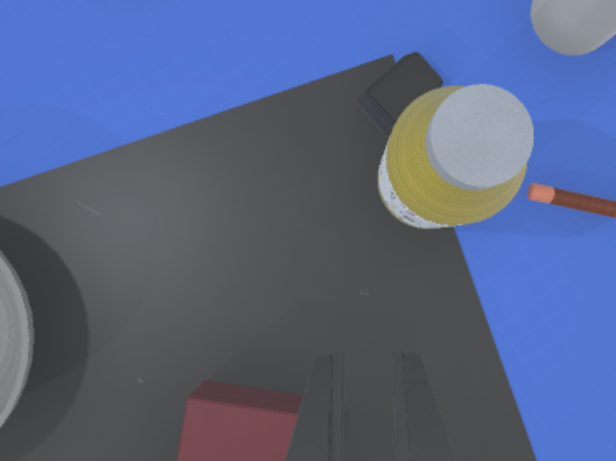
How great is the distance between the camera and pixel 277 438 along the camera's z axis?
277 millimetres

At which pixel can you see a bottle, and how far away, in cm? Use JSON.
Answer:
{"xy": [460, 150], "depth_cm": 17.2}

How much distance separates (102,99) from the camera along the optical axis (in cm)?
32.1

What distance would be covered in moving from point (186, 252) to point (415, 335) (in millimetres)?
123

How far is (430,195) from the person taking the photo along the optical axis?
0.201 meters

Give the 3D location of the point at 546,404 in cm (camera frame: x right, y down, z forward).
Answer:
(12.0, 8.7, 30.2)

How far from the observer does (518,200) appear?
0.304m

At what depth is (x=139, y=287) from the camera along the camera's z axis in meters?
0.317

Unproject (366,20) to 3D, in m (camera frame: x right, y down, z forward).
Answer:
(0.030, -0.109, 0.311)

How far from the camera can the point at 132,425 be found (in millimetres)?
317

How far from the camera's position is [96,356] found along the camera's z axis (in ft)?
1.045

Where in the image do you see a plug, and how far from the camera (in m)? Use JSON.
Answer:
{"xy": [397, 91], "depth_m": 0.298}

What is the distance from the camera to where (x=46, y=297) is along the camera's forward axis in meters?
0.321
